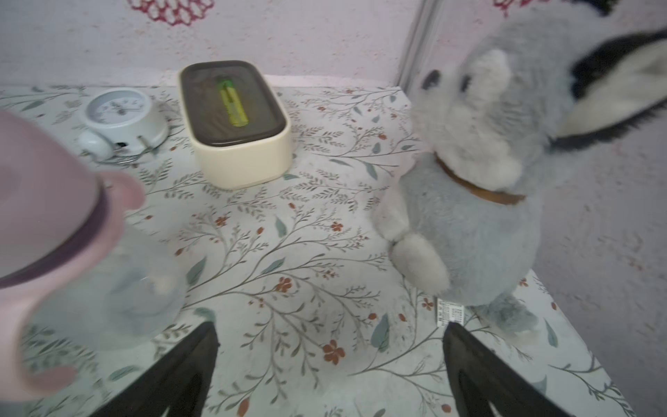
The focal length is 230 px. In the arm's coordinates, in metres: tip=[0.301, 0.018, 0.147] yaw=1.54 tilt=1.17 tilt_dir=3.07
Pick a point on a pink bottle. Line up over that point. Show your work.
Pink bottle: at (89, 278)
Spot straight below the gripper: (317, 378)
Gap right in the image ≈ -0.141 m
Gap up in the image ≈ 0.034 m
Image right, in the arm's axes = (cos(yaw), sin(yaw)) = (cos(1.54), sin(1.54)) = (0.031, 1.000)
Image up, in the arm's axes = (-sin(yaw), cos(yaw)) = (-1.000, 0.031)
Move = gap right * image right + gap up * image up = -0.141 * (0.031, 1.000) + 0.034 * (-1.000, 0.031) = (-0.038, -0.140) m
Goal = tip + move = (0.301, 0.018) + (-0.038, -0.140) = (0.263, -0.122) m
Distance to move = sqrt((-0.038)^2 + (-0.140)^2) = 0.145 m
Lined up to begin with (within 0.02 m)? 0.145 >= 0.02, so no
